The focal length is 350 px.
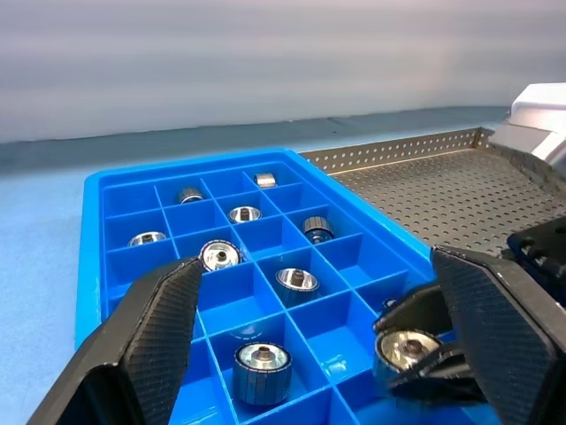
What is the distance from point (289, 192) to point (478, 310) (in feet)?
1.020

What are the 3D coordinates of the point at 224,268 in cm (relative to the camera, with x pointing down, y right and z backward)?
(4.1, -4.4, -26.3)

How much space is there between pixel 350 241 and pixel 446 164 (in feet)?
1.183

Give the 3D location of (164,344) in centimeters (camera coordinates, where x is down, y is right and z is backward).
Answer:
(2.8, -2.6, -7.4)

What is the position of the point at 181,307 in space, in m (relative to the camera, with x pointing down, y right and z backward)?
(0.023, -0.025, -0.087)

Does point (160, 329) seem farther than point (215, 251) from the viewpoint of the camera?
No

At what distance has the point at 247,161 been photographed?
0.406 meters

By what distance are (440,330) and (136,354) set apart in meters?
0.159

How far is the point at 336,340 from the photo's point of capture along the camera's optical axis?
24.8cm

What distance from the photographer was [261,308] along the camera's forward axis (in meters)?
0.271

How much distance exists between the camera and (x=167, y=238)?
0.289 meters

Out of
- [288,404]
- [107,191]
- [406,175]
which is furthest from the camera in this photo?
[406,175]

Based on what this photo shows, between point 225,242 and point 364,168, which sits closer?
point 225,242

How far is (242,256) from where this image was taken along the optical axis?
0.961 feet

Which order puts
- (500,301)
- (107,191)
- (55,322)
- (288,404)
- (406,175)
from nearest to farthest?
1. (500,301)
2. (288,404)
3. (55,322)
4. (107,191)
5. (406,175)

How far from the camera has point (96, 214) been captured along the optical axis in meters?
0.286

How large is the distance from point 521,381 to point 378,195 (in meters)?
0.404

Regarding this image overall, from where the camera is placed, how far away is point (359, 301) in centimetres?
24.1

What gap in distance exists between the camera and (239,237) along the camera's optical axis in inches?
11.91

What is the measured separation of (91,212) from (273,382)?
20.3 cm

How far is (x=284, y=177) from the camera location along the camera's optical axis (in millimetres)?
420

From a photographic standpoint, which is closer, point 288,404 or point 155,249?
point 288,404

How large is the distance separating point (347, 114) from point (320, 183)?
0.451 meters
